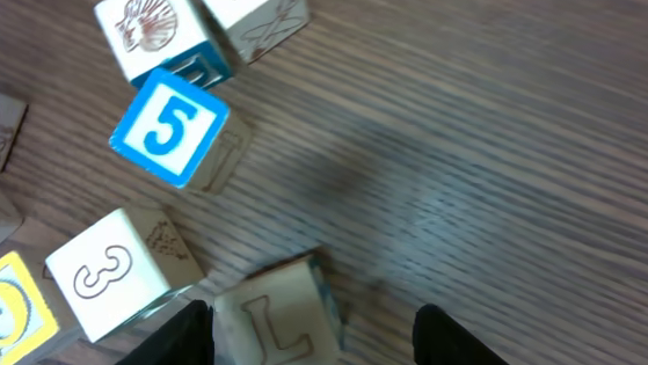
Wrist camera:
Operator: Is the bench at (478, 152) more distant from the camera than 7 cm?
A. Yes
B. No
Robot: A
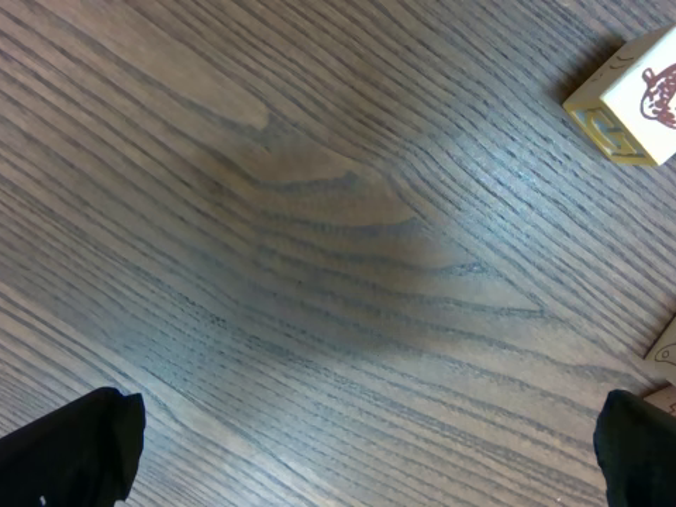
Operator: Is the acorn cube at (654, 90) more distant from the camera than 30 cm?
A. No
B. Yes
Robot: A
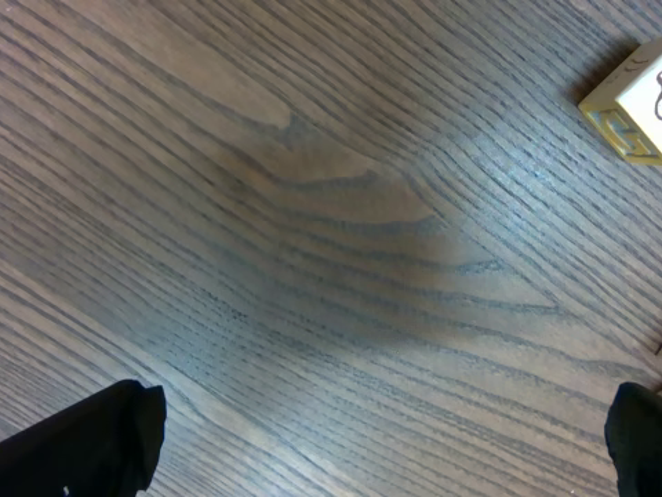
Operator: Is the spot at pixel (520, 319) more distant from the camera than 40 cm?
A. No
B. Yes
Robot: A
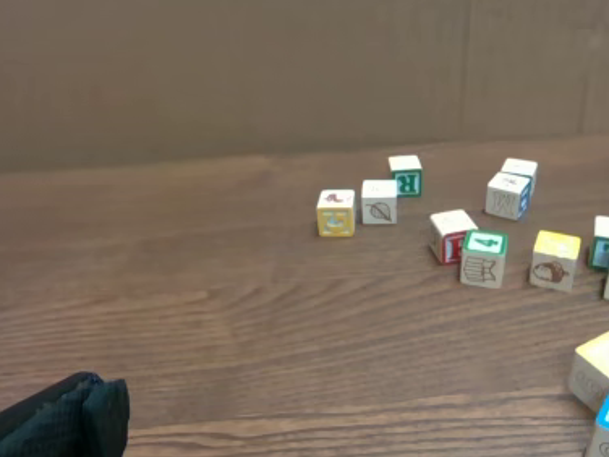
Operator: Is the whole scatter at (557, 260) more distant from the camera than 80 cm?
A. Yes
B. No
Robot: B
